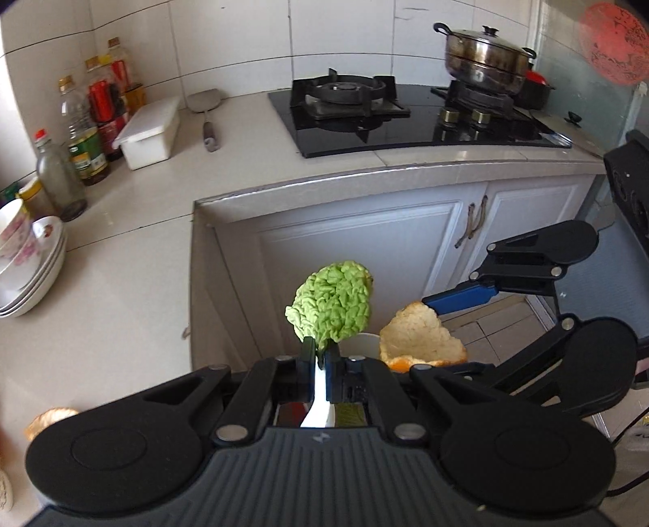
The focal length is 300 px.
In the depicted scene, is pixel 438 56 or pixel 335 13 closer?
pixel 335 13

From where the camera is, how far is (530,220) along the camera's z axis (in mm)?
763

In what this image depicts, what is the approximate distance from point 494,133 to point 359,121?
322 millimetres

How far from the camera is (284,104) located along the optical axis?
0.643m

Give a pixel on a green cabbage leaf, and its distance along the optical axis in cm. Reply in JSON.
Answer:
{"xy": [331, 306], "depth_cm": 15.2}

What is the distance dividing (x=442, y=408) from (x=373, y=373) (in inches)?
1.18

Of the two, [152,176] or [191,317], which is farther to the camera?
[152,176]

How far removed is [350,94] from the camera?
558 millimetres

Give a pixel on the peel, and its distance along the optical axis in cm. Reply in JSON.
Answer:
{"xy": [422, 337], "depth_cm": 18.8}

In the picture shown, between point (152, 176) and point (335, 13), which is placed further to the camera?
point (335, 13)

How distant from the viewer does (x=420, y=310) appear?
199 millimetres

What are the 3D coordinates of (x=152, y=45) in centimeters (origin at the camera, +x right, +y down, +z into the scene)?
(-45.9, -62.1, 54.8)

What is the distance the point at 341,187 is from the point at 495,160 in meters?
0.322

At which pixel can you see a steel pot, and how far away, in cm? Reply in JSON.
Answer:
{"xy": [483, 57], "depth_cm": 54.6}

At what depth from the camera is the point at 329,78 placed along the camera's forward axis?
66.3 centimetres

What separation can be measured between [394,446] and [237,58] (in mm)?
920

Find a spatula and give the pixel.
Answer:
(207, 118)

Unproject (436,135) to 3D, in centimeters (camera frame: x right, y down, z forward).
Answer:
(22.7, -27.2, 52.3)

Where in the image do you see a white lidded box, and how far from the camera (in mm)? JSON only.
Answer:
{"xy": [150, 134], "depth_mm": 432}

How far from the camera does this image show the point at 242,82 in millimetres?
728

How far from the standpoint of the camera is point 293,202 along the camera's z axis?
450 millimetres

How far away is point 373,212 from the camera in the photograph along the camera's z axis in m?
0.568

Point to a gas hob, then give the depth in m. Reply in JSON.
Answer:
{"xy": [406, 114], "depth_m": 0.586}
